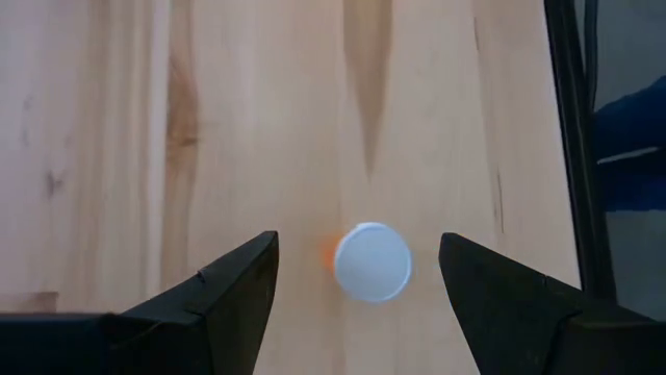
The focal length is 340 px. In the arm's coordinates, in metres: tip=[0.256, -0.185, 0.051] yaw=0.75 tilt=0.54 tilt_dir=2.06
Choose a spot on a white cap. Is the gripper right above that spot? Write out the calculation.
White cap: at (372, 261)
Spot straight below the gripper: (362, 249)
Gap right in the image ≈ 0.004 m
Gap up in the image ≈ -0.005 m
Image right, in the arm's axes = (cos(yaw), sin(yaw)) = (cos(0.75), sin(0.75)) = (0.732, 0.682)
Image up, in the arm's axes = (-sin(yaw), cos(yaw)) = (-0.682, 0.732)
Move = gap right × image right + gap up × image up = 0.004 × (0.732, 0.682) + (-0.005) × (-0.682, 0.732) = (0.006, -0.001) m
New position = tip + move = (0.256, -0.185) + (0.006, -0.001) = (0.262, -0.186) m
Length of the move = √(0.006² + (-0.001)²) = 0.006 m
Lined up (within 0.02 m)? 0.006 < 0.02, so yes
